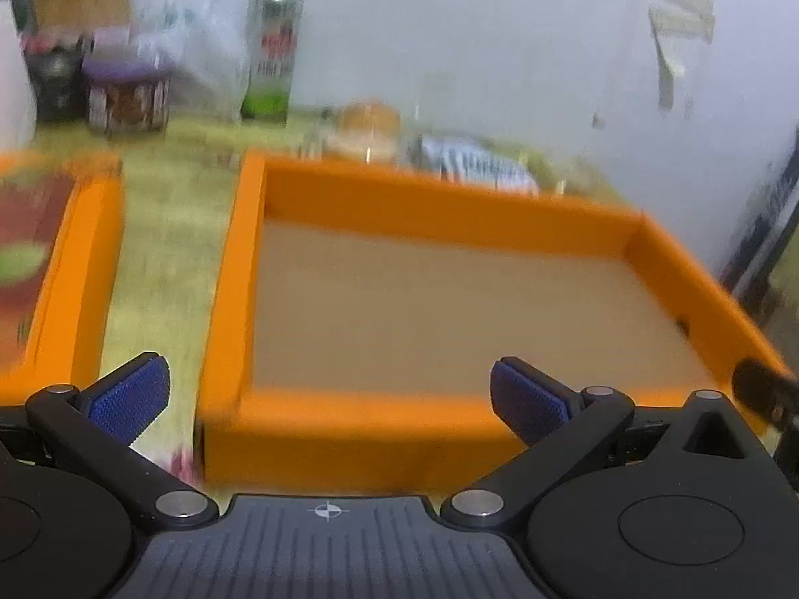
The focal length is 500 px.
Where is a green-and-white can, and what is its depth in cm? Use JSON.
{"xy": [274, 15], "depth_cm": 52.2}
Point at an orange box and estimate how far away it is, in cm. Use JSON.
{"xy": [353, 276], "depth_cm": 34.8}
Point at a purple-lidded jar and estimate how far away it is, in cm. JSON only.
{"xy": [129, 90], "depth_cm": 46.3}
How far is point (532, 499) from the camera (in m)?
0.061
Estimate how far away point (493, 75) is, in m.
0.626
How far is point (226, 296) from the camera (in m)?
0.232
